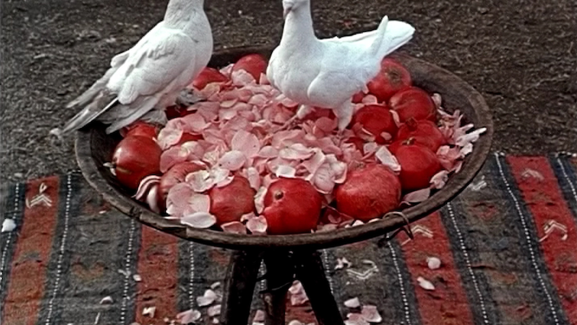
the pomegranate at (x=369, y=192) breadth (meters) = 0.09
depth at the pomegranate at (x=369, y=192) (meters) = 1.69
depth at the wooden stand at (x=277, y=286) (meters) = 1.99
